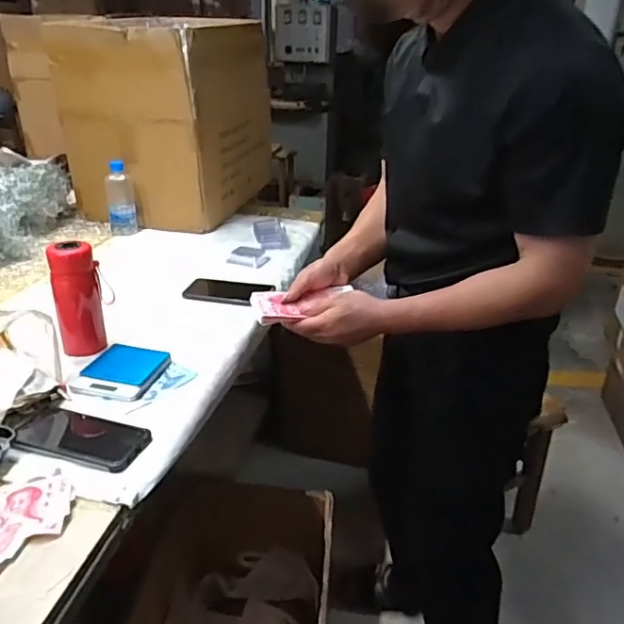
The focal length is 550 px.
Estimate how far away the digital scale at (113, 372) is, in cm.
83.6
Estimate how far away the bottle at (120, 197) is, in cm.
140.4
